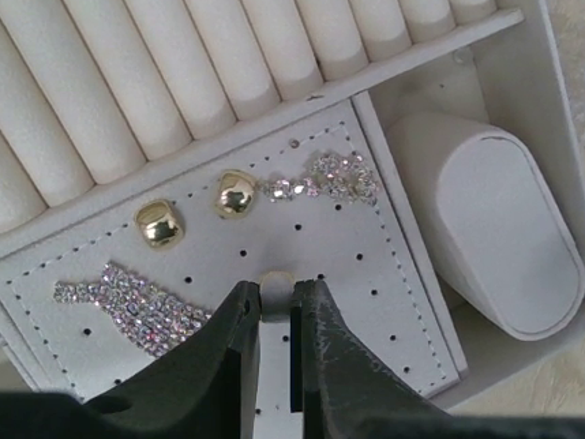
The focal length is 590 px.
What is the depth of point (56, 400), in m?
0.033
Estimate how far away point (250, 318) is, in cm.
11.4
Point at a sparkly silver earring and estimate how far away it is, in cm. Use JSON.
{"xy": [157, 319], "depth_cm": 15.4}
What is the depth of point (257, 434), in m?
0.168
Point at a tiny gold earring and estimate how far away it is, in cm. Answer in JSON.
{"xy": [157, 220], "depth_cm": 14.8}
